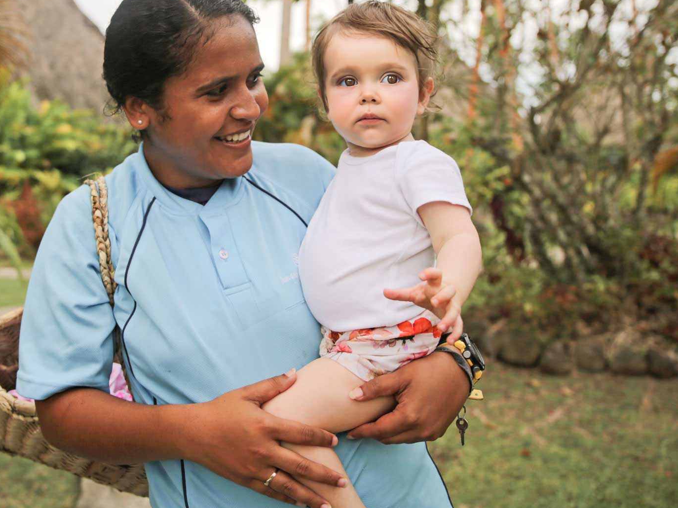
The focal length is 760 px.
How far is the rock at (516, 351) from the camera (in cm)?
577.0
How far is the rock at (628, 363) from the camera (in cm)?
546.1
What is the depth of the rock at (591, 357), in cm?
556.2
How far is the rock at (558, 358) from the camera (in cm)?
560.5
